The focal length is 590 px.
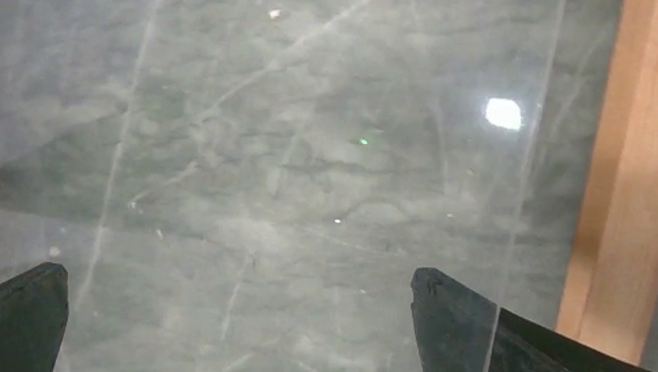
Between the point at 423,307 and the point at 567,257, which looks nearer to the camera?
the point at 423,307

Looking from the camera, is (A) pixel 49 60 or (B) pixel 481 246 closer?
(B) pixel 481 246

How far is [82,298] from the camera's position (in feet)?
0.92

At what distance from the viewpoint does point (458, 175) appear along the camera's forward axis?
0.601 ft

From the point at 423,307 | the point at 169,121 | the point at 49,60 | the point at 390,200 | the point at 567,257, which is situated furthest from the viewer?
the point at 49,60

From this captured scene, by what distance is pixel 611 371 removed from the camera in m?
0.09

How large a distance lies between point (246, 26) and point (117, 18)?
2.46 inches

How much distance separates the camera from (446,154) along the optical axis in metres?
0.18

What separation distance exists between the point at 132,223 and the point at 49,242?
64mm

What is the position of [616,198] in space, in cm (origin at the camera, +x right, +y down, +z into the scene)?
(6.8, 0.3, 14.9)

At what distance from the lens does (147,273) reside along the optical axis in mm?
254

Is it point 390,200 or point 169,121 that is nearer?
point 390,200

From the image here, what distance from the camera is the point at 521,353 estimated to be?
9.1 cm

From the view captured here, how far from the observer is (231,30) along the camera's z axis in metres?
0.21

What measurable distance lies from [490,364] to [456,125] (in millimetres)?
93

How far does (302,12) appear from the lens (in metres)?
0.19

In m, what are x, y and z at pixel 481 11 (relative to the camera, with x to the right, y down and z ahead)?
(0.041, -0.048, 0.170)

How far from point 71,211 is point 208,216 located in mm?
84

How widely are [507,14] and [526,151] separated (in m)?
0.04

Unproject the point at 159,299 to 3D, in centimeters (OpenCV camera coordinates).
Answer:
(-7.6, 5.1, 25.5)

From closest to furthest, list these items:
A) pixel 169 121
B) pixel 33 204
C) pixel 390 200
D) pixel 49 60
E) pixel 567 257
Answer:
1. pixel 567 257
2. pixel 390 200
3. pixel 169 121
4. pixel 49 60
5. pixel 33 204

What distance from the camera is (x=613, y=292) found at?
15.4 cm

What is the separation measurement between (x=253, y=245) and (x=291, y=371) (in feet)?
0.17
